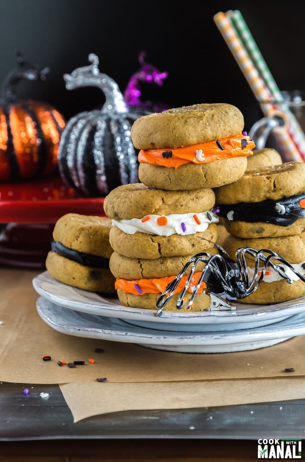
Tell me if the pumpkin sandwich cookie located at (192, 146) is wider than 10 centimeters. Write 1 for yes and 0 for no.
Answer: 0
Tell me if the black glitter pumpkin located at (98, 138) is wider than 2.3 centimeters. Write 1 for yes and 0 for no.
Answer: 1
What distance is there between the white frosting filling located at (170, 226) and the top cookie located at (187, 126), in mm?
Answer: Straight line: 54 millimeters.
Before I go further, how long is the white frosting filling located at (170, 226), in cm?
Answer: Estimated 5.7 centimeters.
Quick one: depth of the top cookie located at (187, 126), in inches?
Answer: Roughly 17.2 inches.
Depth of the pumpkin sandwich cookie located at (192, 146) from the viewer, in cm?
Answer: It's 44.1 centimeters away.
